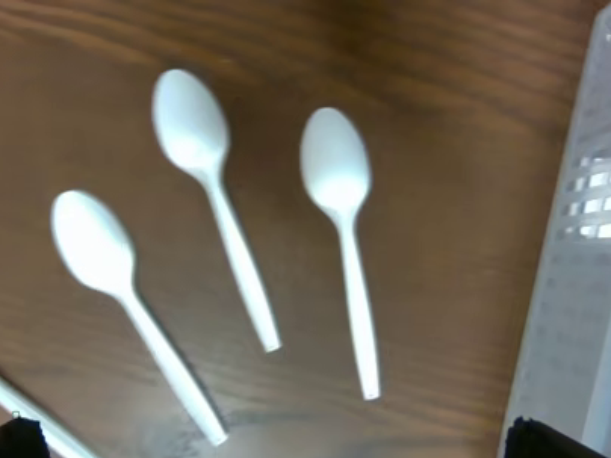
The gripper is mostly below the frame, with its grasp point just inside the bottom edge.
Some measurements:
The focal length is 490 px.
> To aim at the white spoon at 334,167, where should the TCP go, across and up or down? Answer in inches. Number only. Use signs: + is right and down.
(1.5, -0.2)
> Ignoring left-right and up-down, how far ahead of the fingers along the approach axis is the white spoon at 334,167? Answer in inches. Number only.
8.0
